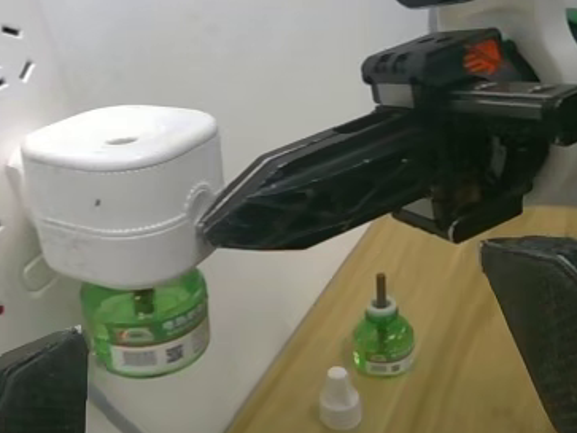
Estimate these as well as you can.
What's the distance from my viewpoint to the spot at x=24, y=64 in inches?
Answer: 9.1
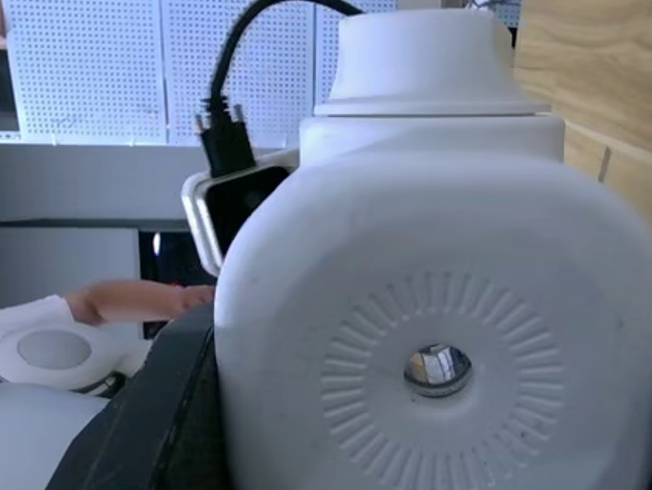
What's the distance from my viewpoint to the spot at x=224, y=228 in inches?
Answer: 9.9
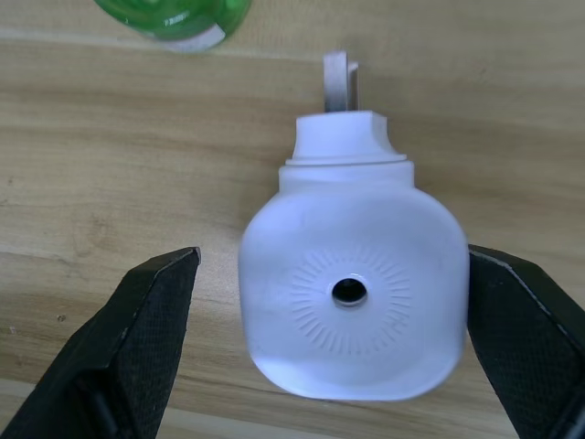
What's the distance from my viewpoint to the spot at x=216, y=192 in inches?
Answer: 4.8
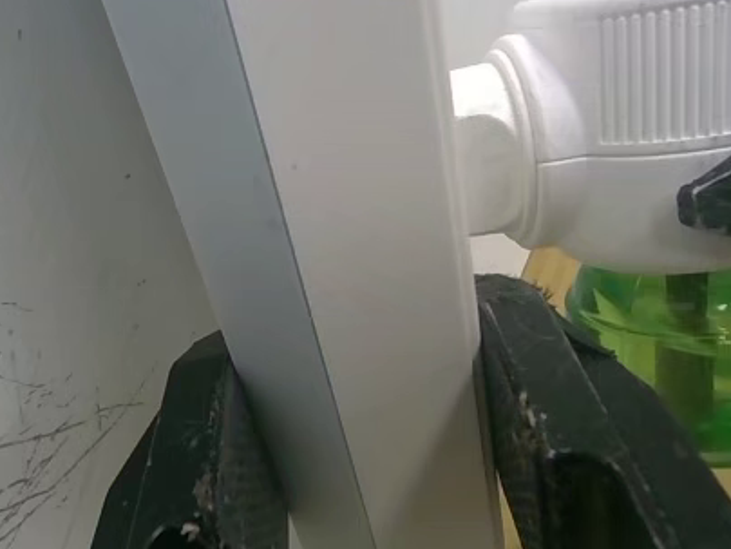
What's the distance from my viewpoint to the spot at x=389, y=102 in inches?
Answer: 2.6
